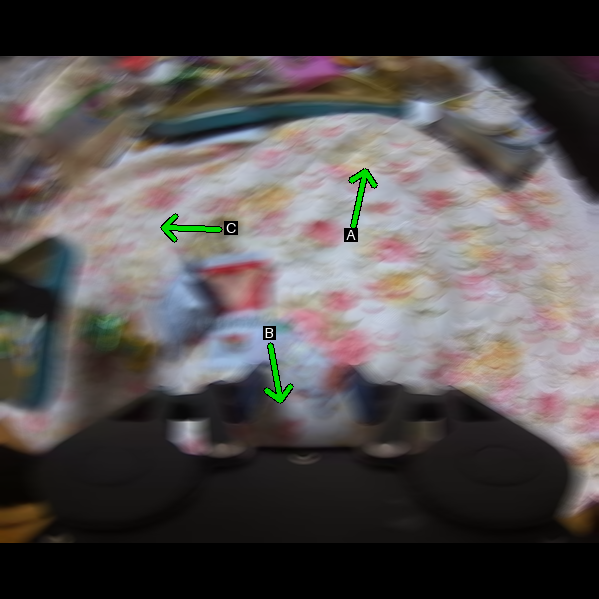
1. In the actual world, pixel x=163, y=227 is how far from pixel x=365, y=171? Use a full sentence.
A straight line from pixel x=163, y=227 to pixel x=365, y=171 would be 7.7 inches long.
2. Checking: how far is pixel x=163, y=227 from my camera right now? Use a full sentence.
The range from the camera to pixel x=163, y=227 is 9.4 inches.
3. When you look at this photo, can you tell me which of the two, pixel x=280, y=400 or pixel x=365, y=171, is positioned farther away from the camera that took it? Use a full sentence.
Between pixel x=280, y=400 and pixel x=365, y=171, the object deeper in the scene is pixel x=365, y=171.
